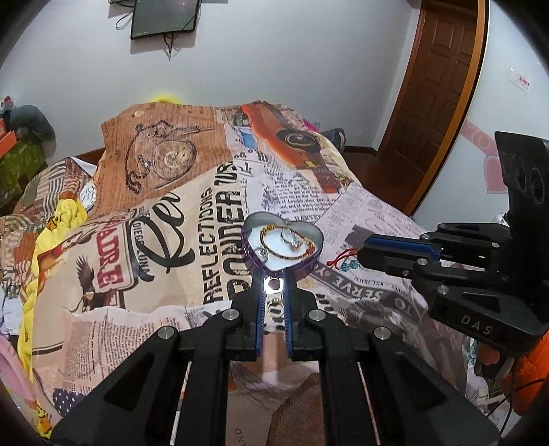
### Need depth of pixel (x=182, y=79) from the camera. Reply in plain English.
From the viewpoint of this photo, pixel (x=182, y=79) is 101.9 cm away.

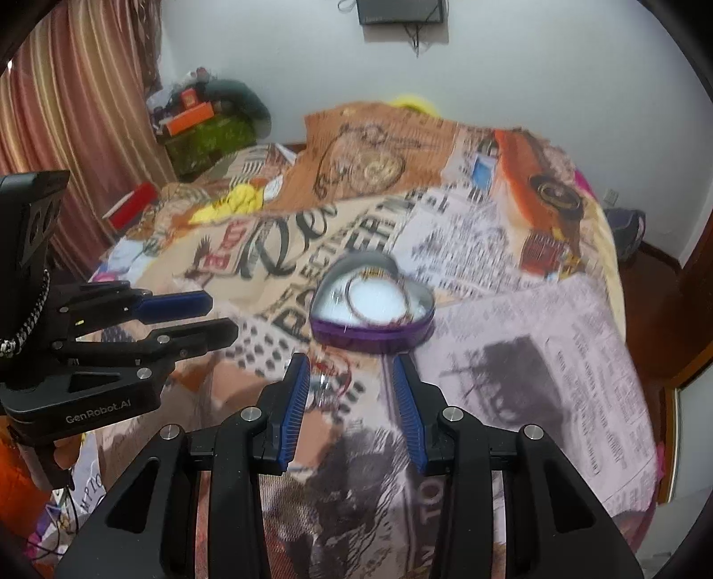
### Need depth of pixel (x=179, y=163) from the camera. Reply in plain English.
From the viewpoint of this photo, pixel (x=179, y=163) is 139.7 cm away.

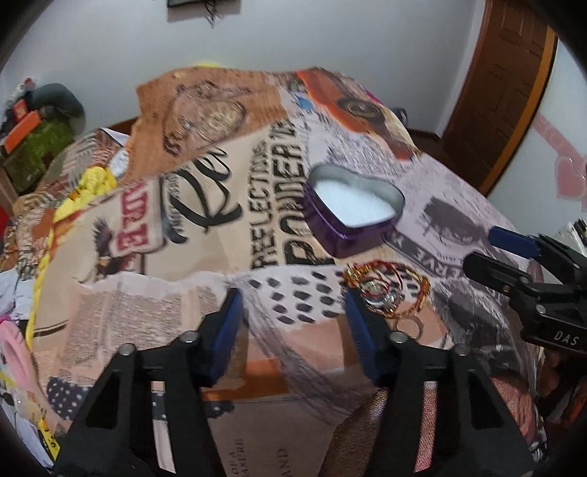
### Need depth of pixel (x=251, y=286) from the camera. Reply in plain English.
From the viewpoint of this photo, pixel (x=251, y=286) is 16.0 cm away.

